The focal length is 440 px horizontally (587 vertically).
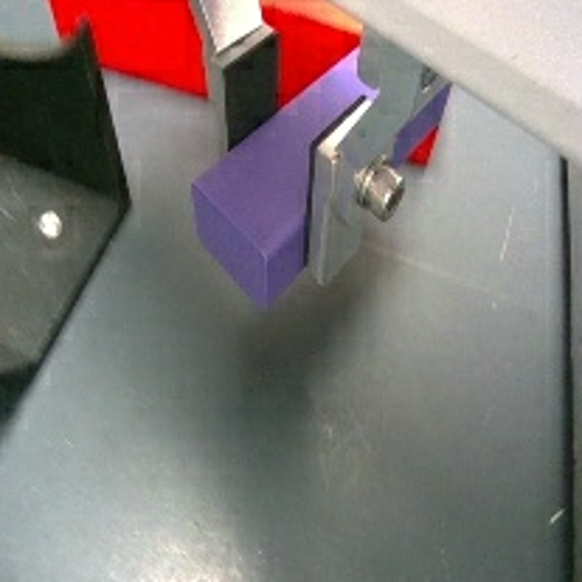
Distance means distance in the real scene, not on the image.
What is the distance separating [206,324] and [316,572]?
0.087m

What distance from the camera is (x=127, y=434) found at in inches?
6.57

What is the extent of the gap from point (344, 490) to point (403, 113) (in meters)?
0.105

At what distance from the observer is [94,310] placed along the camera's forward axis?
0.624 feet

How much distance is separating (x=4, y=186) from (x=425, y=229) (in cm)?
21.1

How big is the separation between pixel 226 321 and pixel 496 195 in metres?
0.154

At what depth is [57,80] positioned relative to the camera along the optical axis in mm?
174

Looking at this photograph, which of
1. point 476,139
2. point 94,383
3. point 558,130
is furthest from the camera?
point 476,139

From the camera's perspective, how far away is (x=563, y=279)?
0.712 ft

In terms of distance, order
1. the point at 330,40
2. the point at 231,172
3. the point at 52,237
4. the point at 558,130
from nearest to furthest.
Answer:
the point at 558,130
the point at 231,172
the point at 52,237
the point at 330,40

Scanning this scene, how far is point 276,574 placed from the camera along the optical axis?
0.150 metres

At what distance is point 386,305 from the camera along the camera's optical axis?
203 mm

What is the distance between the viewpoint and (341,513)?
0.160 m

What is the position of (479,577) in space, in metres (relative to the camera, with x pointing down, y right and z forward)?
(0.075, 0.065, 0.154)

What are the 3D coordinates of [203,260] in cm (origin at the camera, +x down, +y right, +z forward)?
(-1.1, -4.2, 20.7)

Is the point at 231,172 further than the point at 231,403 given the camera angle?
No

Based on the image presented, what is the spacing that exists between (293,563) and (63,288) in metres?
0.128

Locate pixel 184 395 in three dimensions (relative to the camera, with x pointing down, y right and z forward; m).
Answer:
(0.032, -0.044, 0.176)

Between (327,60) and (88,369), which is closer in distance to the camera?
(88,369)

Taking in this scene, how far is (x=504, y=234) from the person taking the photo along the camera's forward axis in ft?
0.747

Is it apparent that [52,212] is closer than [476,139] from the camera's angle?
Yes

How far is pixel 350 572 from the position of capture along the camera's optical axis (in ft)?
0.498

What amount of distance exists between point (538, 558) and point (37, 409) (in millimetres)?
192
